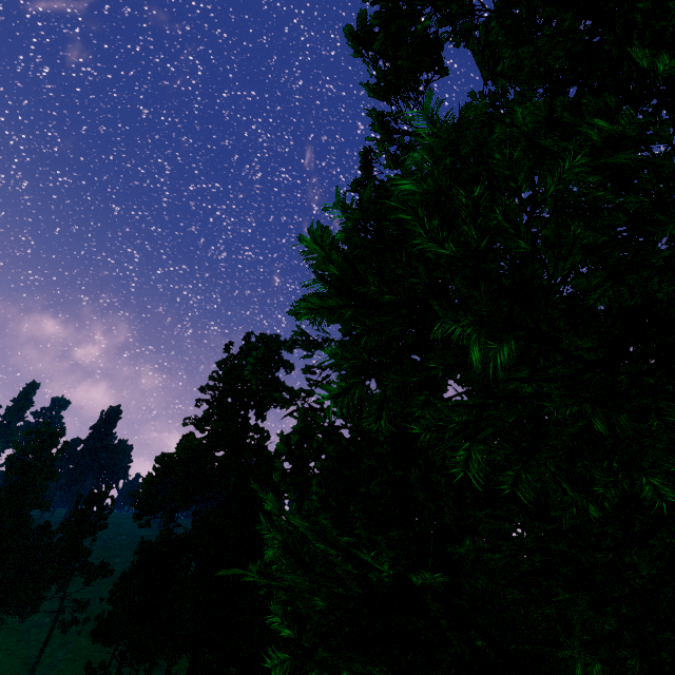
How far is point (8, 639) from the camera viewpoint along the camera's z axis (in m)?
64.9

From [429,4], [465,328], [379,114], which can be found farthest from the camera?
[379,114]

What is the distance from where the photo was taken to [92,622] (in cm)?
7206

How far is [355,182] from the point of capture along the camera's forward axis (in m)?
18.7

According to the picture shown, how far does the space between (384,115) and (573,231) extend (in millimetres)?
10791

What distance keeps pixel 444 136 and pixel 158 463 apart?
40.8 meters

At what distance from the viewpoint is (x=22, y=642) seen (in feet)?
214

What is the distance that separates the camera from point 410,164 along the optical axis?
2809 millimetres

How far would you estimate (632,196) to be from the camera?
4.23 meters

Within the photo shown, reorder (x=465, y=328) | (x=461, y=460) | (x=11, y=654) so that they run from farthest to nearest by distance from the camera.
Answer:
1. (x=11, y=654)
2. (x=461, y=460)
3. (x=465, y=328)

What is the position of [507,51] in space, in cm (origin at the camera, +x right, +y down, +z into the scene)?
(860, -1446, 1705)

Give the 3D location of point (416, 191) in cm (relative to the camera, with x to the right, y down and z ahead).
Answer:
(59, -109, 253)

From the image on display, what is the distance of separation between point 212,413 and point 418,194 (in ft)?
145

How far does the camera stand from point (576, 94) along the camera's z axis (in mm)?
20625

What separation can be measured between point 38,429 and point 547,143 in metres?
96.7

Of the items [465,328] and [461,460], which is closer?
[465,328]

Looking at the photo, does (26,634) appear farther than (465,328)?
Yes

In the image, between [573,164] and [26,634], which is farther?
[26,634]

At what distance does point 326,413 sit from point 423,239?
6297 mm

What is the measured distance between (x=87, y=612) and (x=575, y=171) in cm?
11169

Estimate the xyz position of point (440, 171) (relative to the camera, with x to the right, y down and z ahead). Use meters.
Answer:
(0.75, -1.22, 2.47)

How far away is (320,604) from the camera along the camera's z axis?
10.6 ft

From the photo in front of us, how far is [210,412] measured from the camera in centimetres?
4216
